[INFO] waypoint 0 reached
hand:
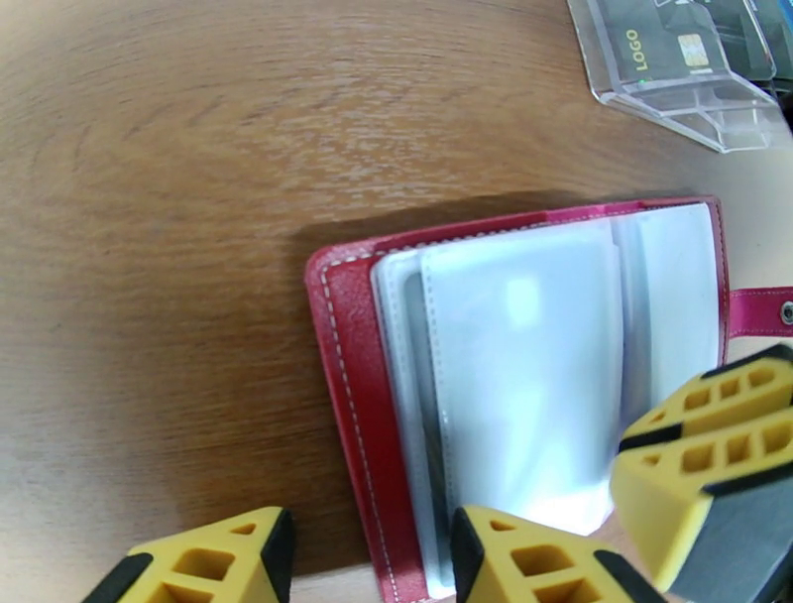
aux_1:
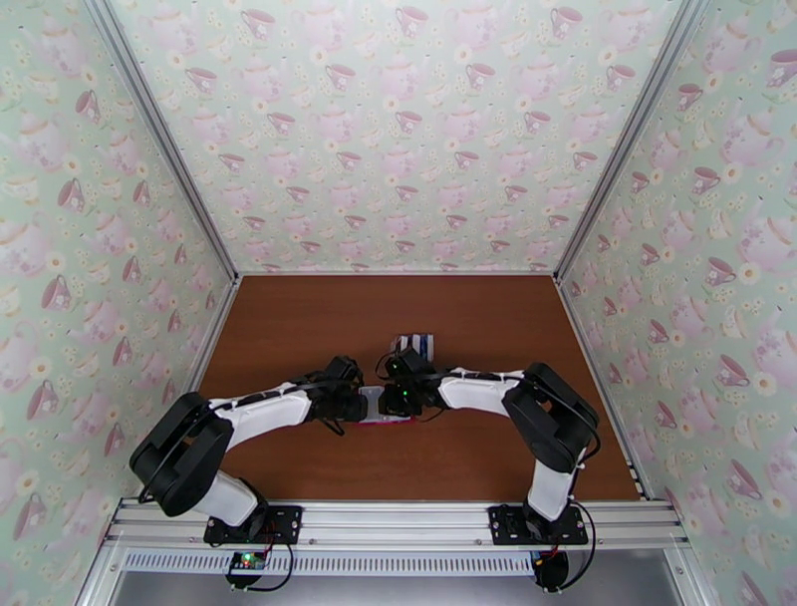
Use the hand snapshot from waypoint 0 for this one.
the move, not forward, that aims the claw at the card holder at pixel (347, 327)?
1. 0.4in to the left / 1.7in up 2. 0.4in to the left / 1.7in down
1
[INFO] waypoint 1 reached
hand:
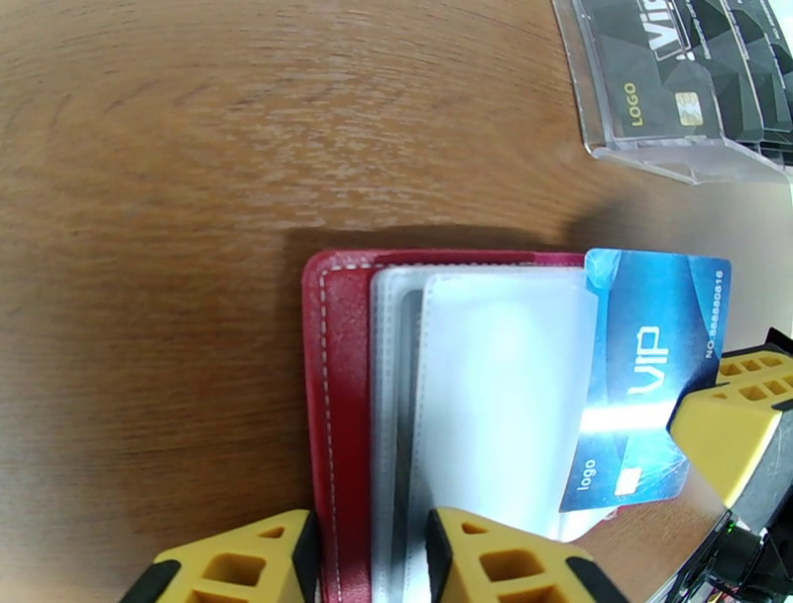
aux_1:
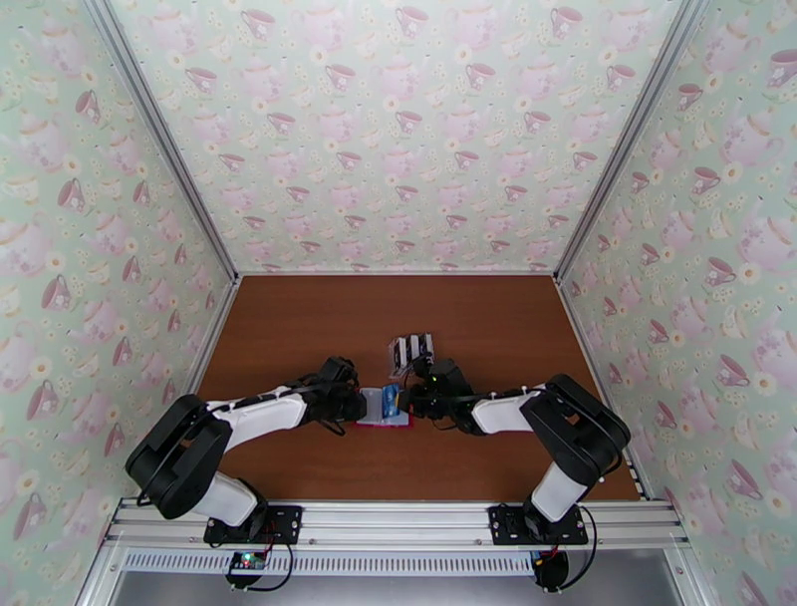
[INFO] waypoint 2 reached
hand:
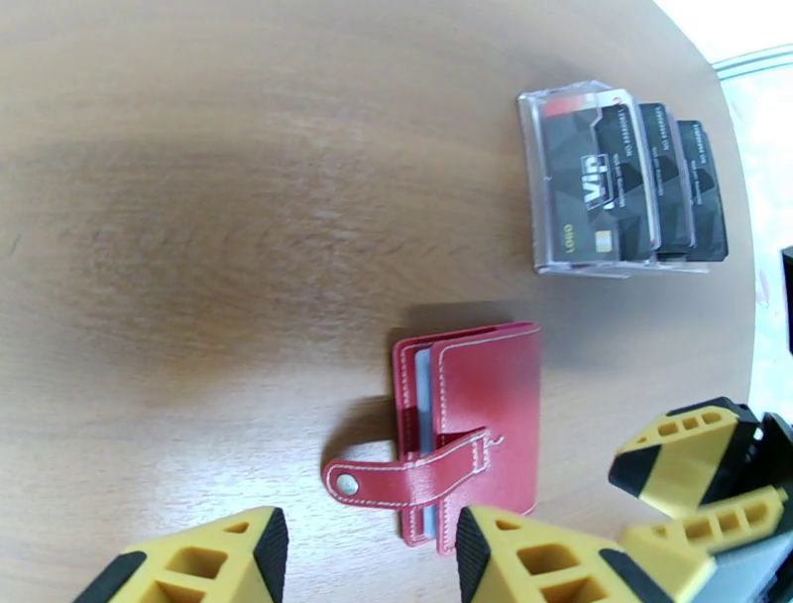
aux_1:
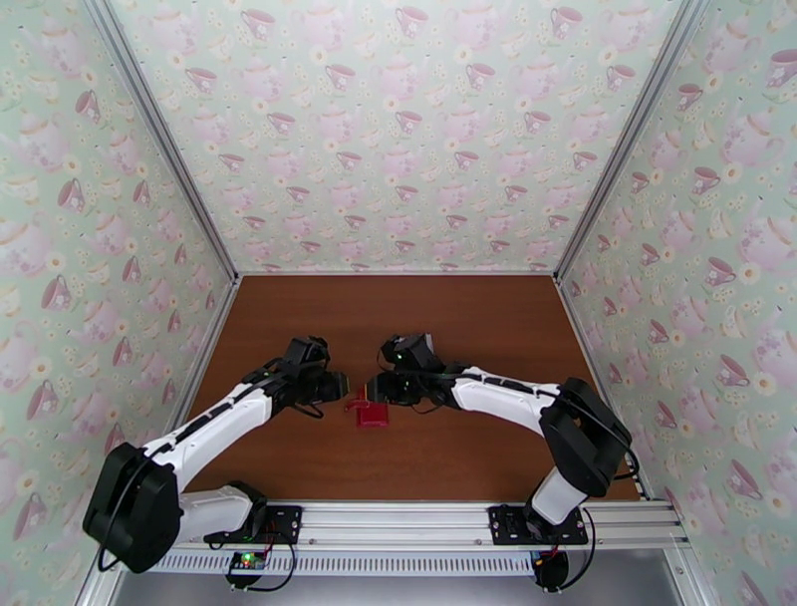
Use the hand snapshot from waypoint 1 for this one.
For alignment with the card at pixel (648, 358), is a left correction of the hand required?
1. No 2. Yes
1
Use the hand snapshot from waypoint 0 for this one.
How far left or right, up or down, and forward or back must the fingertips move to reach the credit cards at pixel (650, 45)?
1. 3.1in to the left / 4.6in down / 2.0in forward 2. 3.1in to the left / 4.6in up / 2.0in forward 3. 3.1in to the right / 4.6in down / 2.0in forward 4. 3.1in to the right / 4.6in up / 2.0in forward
4
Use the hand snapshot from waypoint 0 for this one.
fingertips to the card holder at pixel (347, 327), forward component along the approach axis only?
0.6in
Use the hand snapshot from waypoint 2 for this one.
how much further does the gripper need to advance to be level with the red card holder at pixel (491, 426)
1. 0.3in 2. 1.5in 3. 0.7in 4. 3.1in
4
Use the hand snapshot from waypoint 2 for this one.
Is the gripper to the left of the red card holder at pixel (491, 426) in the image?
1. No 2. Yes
2
